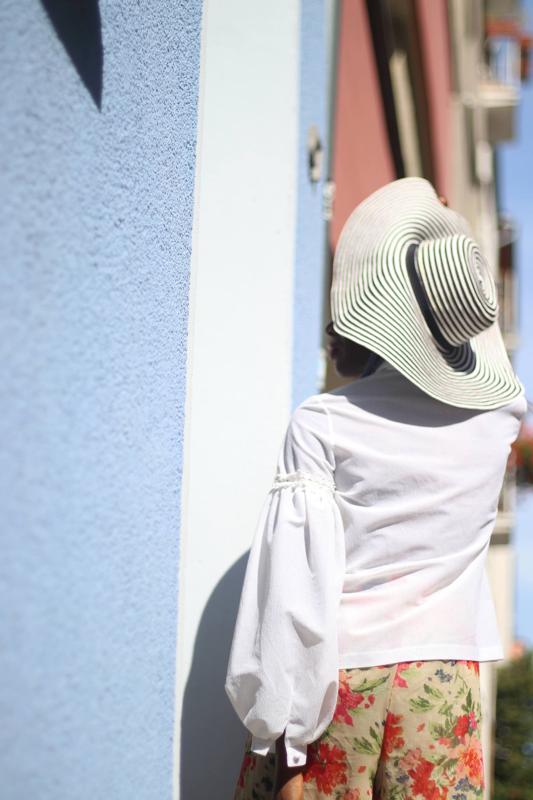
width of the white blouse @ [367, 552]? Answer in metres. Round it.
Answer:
roughly 0.4 m
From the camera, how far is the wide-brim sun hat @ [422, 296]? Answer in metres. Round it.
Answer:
roughly 1.7 m
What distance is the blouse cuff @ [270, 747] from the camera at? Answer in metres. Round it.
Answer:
roughly 1.6 m
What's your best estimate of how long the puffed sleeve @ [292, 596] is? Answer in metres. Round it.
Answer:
roughly 0.5 m
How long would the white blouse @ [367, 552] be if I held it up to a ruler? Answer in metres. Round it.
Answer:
roughly 0.6 m
